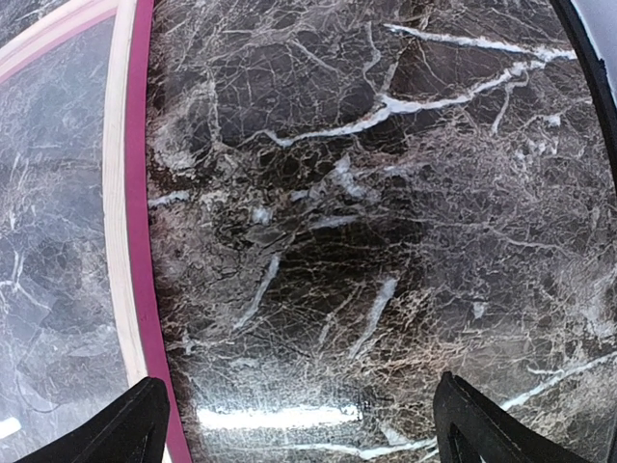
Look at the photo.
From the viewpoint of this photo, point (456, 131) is 139mm away.
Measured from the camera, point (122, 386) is 164mm away.
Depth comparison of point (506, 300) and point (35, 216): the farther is point (35, 216).
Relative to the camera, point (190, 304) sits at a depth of 157mm.
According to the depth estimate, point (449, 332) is 138mm from the camera.
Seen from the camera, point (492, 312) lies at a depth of 135mm.
